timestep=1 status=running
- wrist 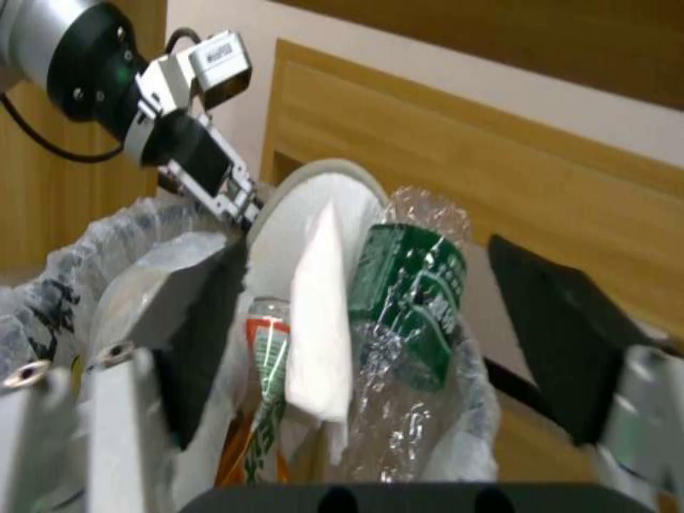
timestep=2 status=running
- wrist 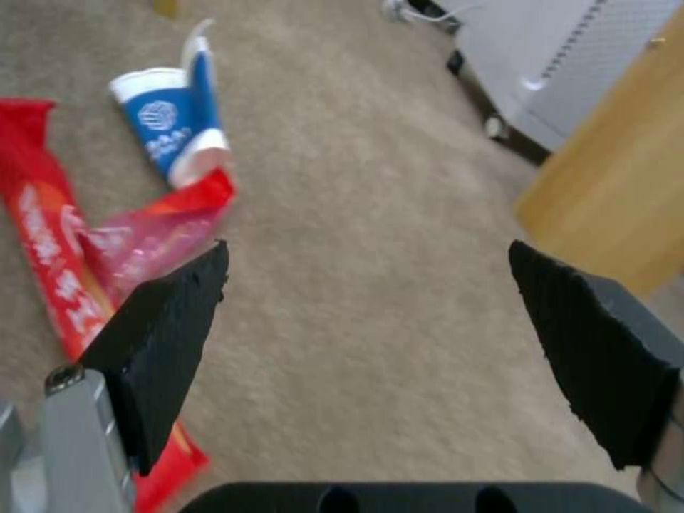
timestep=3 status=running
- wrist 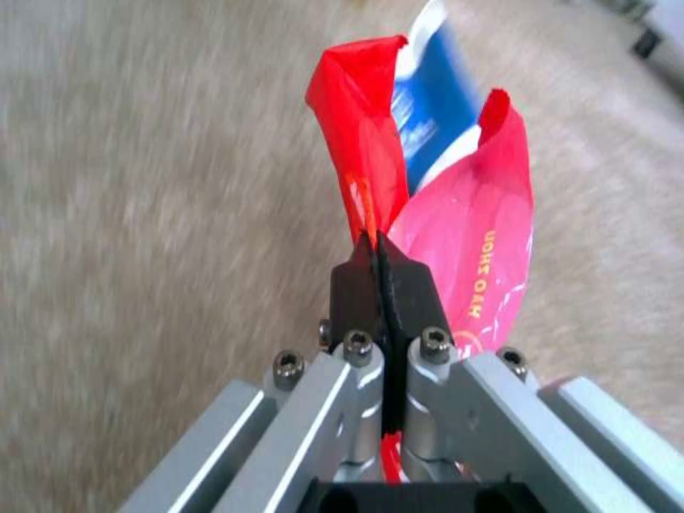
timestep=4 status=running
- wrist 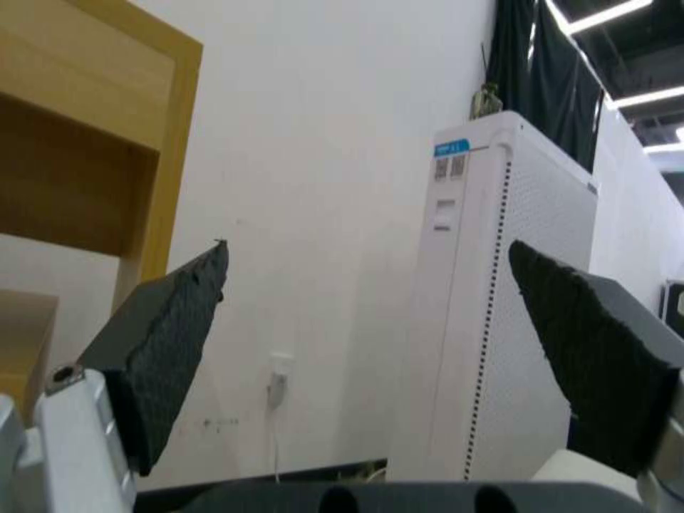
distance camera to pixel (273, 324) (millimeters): 1196
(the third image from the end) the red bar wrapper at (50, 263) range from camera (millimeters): 202
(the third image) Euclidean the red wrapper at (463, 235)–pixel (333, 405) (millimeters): 100
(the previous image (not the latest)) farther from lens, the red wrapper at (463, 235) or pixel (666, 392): pixel (666, 392)
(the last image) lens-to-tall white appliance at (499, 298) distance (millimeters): 902
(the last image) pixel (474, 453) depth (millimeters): 889
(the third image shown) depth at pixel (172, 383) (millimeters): 134
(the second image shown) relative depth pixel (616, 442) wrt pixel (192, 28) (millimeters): -367
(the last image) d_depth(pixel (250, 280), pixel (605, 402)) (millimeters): 1059
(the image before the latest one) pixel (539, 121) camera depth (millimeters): 410
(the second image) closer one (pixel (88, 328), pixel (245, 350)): pixel (88, 328)
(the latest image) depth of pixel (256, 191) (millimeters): 1140
